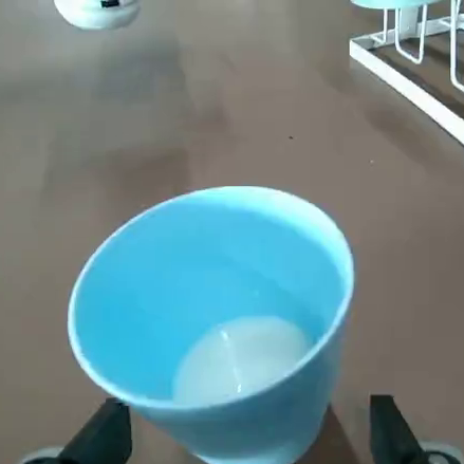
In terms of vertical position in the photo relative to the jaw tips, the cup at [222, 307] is further up.
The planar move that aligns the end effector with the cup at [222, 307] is 1.3 centimetres left and 3.3 centimetres up.
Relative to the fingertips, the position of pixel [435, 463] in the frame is lower.
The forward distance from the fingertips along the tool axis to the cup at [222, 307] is 1.2 centimetres.
